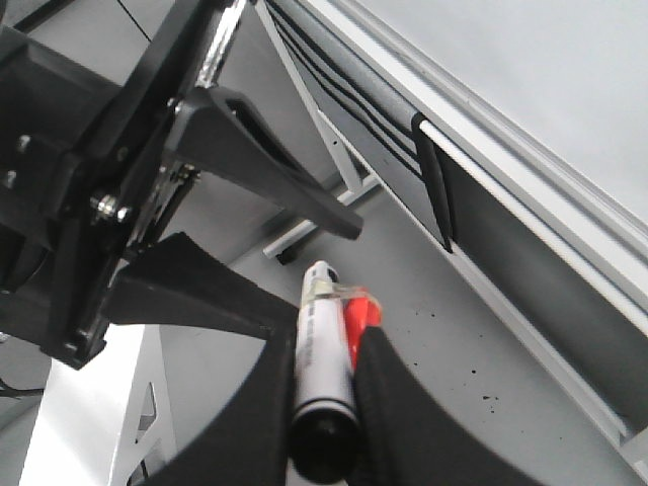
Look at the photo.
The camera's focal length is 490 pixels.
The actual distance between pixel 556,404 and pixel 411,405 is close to 40.7 inches.
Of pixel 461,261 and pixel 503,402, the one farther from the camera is pixel 503,402.
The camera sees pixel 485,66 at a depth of 11.7 inches.
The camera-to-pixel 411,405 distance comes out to 3.2 inches.
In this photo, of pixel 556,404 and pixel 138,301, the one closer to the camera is pixel 138,301.
